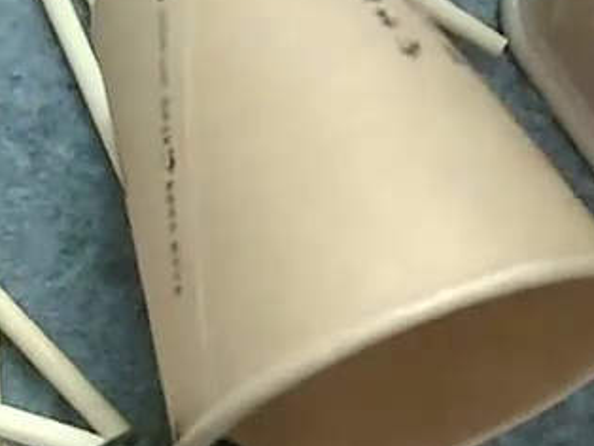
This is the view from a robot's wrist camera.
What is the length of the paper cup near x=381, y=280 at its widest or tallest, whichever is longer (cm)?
10.0 cm
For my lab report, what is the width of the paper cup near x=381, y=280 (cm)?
5.9 cm
